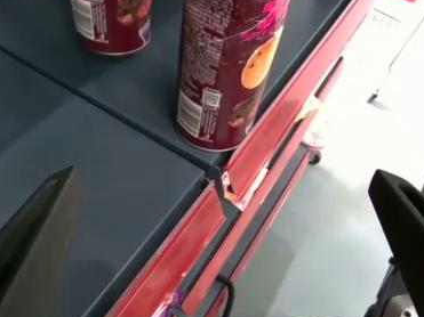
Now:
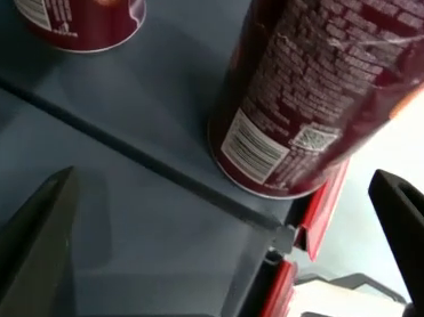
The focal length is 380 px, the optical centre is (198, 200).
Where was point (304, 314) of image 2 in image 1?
out of view
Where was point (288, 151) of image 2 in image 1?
[202, 108]
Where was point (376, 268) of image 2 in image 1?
out of view
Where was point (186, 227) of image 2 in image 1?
[153, 159]
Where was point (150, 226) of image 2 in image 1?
[132, 157]
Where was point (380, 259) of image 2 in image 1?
hidden
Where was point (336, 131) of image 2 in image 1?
[218, 91]
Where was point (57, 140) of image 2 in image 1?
[87, 113]
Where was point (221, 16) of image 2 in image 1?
hidden
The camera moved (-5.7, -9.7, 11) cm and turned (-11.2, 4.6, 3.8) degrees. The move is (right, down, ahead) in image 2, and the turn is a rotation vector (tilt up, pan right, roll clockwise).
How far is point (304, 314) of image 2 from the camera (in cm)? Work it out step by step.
In image 1: out of view, so can't triangulate
Depth by eye ≈ 90.4 cm
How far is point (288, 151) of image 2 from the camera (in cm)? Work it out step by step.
In image 1: (202, 108)
Lens distortion: small
Corrected for the turn = (202, 108) rotated by (11.2, -4.6, -3.8) degrees = (161, 25)
Shift in x = 161 - 288 = -127 px
Pixels from centre = 161 - 198 = -37 px
Depth = (focal length * move right - pixels from centre * move ahead) / shift = (380 * (-5.7) - (-37) * 11) / (-127) = (-2166 - (-407)) / (-127) = -1759 / (-127) = 13.9 cm
